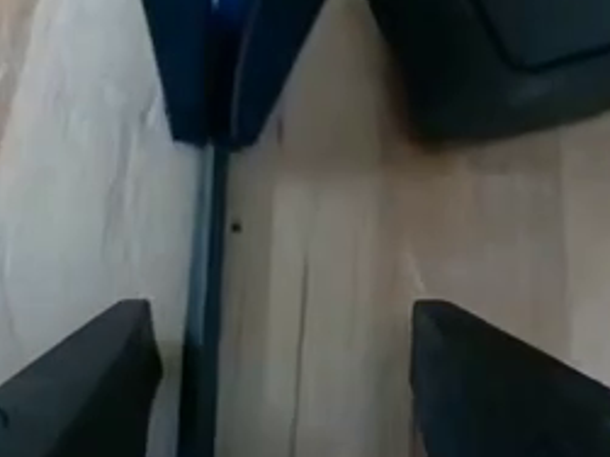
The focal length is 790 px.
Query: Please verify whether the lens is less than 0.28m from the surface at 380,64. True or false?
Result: true
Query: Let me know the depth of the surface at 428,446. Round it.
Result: 0.10m
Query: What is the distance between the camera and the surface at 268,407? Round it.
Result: 0.10m
